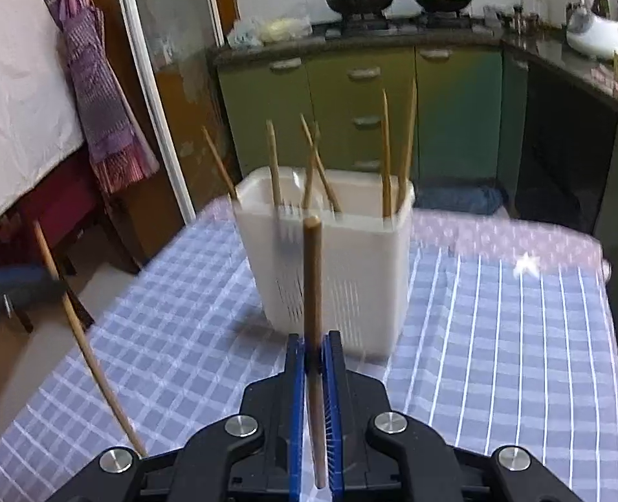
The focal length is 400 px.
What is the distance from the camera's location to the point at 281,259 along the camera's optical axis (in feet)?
1.091

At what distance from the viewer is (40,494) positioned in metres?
0.265

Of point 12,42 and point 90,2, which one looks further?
point 90,2

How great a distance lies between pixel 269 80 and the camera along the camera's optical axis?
1637 millimetres

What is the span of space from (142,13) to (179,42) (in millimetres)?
277

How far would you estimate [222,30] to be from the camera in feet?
5.710

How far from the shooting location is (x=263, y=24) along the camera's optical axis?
1697 mm

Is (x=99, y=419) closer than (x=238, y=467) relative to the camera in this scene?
No

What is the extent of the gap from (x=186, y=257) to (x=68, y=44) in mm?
988

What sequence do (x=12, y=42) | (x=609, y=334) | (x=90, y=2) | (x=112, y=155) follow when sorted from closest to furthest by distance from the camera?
1. (x=609, y=334)
2. (x=12, y=42)
3. (x=90, y=2)
4. (x=112, y=155)

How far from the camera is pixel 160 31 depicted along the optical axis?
46.94 inches

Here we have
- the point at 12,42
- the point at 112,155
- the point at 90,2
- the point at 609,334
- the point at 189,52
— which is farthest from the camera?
the point at 189,52

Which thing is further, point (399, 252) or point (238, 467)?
point (399, 252)

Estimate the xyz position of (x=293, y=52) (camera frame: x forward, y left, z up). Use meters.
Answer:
(1.552, 0.065, 0.845)

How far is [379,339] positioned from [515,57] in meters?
1.475

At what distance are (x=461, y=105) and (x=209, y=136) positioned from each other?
3.677ft

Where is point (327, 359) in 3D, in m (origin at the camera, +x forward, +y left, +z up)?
(0.107, -0.005, -0.030)

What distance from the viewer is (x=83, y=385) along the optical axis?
1.233ft

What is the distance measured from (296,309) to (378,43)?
1476mm

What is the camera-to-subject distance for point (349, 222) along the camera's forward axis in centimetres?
27.8

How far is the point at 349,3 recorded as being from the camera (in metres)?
1.536

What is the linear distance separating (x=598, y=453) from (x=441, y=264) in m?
0.280

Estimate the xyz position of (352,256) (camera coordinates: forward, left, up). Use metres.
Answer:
(0.296, -0.032, -0.004)
